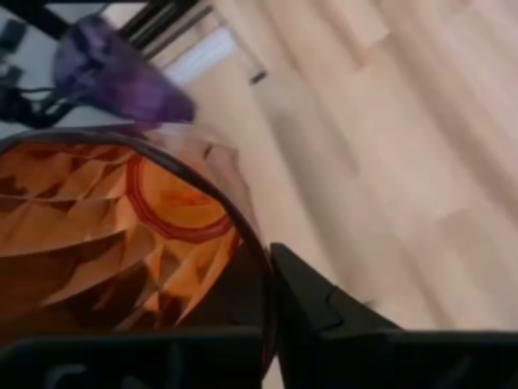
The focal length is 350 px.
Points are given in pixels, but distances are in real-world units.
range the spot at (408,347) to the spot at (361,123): 51.4 cm
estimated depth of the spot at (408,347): 3.6 cm
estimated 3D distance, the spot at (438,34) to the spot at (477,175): 20.8 cm
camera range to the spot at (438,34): 50.0 cm
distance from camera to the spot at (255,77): 61.1 cm
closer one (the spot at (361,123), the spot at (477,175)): The spot at (477,175)
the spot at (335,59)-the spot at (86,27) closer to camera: The spot at (86,27)
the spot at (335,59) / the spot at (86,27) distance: 36.6 cm
